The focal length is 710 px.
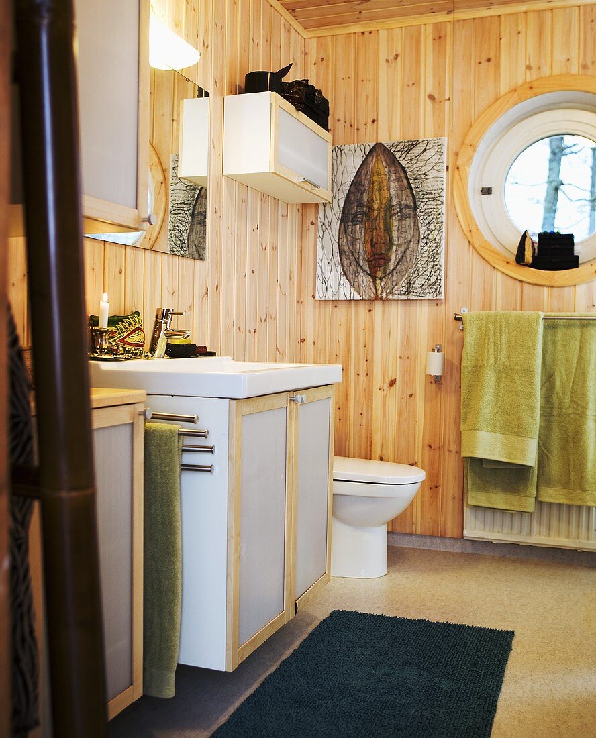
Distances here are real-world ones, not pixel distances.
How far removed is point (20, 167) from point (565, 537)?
2703mm

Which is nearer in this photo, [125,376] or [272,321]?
[125,376]

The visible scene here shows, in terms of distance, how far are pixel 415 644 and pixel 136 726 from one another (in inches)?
36.0

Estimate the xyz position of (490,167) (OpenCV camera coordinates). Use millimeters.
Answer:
(885, -928, 3268)

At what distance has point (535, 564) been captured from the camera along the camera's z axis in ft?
10.2

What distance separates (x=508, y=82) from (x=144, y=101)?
2085 mm

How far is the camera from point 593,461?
293 centimetres

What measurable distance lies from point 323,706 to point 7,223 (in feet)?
5.20

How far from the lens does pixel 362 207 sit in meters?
3.39

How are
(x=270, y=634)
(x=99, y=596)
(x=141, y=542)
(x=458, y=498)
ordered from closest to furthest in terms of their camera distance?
(x=99, y=596) → (x=141, y=542) → (x=270, y=634) → (x=458, y=498)

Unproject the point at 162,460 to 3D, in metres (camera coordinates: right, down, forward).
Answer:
(-0.32, 0.21, 1.66)

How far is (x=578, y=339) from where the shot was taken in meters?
2.96

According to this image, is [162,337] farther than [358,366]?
No

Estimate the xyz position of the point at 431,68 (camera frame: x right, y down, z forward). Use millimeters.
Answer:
(614, -1387, 3271)

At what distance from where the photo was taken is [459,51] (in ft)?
10.6

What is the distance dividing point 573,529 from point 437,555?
60cm

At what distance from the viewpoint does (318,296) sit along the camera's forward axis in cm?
348

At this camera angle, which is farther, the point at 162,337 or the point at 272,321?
the point at 272,321

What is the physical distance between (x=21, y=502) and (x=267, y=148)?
214cm

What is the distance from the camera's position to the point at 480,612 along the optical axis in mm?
2535

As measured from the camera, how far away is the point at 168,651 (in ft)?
5.45

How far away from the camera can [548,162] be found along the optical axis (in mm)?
3207

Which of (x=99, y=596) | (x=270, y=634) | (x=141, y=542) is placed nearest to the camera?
(x=99, y=596)
